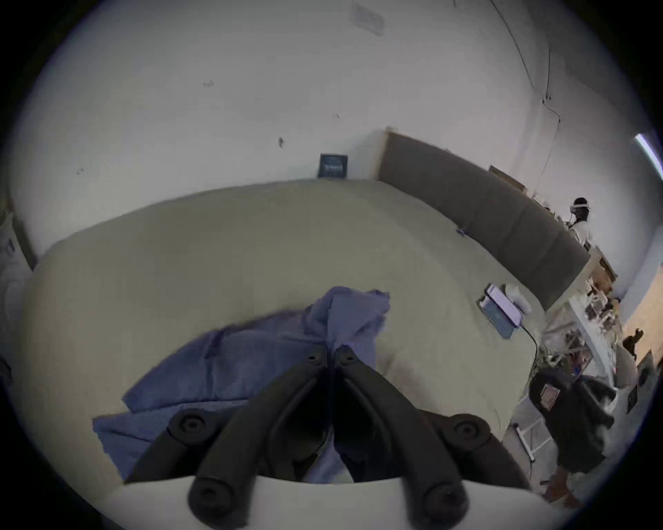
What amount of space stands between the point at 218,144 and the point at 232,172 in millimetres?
150

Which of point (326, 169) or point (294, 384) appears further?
point (326, 169)

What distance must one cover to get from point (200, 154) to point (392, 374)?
3.182 feet

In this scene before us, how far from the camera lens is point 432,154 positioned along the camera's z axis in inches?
28.37

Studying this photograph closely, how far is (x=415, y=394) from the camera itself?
0.258 meters

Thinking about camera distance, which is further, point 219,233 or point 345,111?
point 345,111

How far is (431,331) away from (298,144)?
938mm

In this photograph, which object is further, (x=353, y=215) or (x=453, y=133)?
(x=453, y=133)

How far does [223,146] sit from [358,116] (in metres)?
0.711

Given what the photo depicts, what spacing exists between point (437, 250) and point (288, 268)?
469 mm

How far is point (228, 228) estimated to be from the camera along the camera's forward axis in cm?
49.3

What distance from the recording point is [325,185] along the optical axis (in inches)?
34.02

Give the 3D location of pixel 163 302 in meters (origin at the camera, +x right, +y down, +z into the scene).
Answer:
(-0.326, 0.071, 0.282)

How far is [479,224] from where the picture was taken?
0.624 m

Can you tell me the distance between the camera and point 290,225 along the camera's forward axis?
0.547 metres

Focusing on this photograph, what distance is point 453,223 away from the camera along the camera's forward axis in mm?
758

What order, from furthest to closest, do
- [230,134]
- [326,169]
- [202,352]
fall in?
1. [326,169]
2. [230,134]
3. [202,352]

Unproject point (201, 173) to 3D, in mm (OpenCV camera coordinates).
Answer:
(-564, -398, 663)

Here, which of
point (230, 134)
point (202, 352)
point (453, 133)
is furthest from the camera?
point (453, 133)

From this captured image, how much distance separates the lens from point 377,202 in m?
0.784

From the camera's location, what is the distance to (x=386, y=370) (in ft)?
0.935

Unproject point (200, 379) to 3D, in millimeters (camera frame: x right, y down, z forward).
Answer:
(-176, 152, 194)

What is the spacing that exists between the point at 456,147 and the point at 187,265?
7.003 ft
